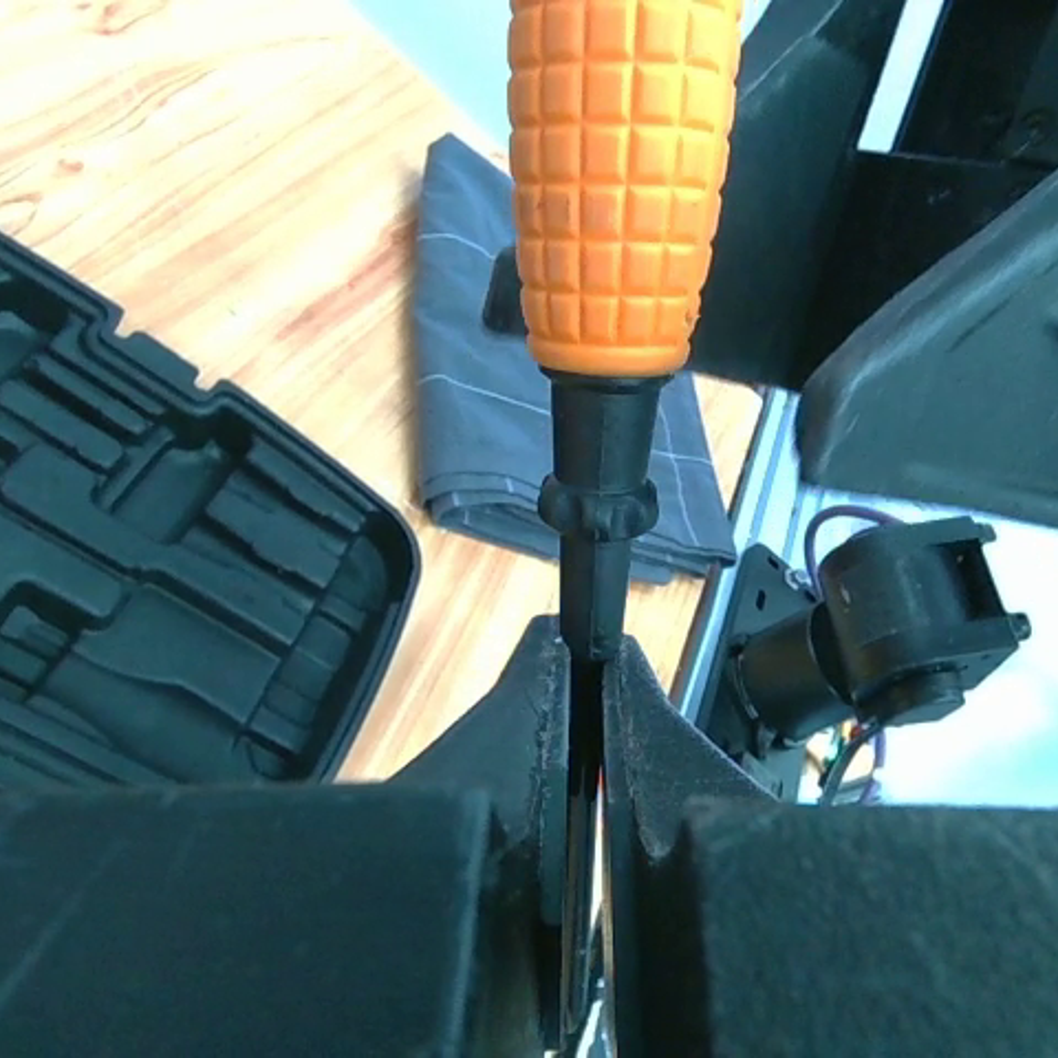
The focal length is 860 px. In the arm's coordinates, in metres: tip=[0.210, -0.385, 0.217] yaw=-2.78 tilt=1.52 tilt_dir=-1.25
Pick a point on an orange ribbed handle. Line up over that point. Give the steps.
Orange ribbed handle: pixel (618, 82)
Going straight down, the gripper lands at: (586, 643)
Gap right in the picture ≈ -0.048 m, ignoring height (the point only appears right of the landing spot because of the viewpoint)
Gap up in the picture ≈ 0.015 m
Picture right, in the arm's axes = (cos(yaw), sin(yaw)) = (cos(-2.78), sin(-2.78)) = (-0.935, -0.354)
Picture up, in the arm's axes = (-sin(yaw), cos(yaw)) = (0.354, -0.935)
Move = gap right × picture right + gap up × picture up = -0.048 × (-0.935, -0.354) + 0.015 × (0.354, -0.935) = (0.050, 0.003) m
Target = tip + move = (0.210, -0.385) + (0.050, 0.003) = (0.260, -0.382) m
Length of the move = √(0.050² + 0.003²) = 0.050 m
Lined up before moving (within 0.02 m)? 0.050 ≥ 0.02, so no
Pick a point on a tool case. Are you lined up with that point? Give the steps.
Tool case: pixel (133, 585)
Going straight down, the gripper lands at: (586, 643)
Gap right in the picture ≈ -0.063 m
Gap up in the picture ≈ 0.080 m
Picture right, in the arm's axes = (cos(yaw), sin(yaw)) = (cos(-2.78), sin(-2.78)) = (-0.935, -0.354)
Picture up, in the arm's axes = (-sin(yaw), cos(yaw)) = (0.354, -0.935)
Move = gap right × picture right + gap up × picture up = -0.063 × (-0.935, -0.354) + 0.080 × (0.354, -0.935) = (0.087, -0.052) m
Target = tip + move = (0.210, -0.385) + (0.087, -0.052) = (0.297, -0.437) m
Length of the move = √(0.087² + (-0.052)²) = 0.101 m
Lined up (within 0.02 m)? 0.101 ≥ 0.02, so no
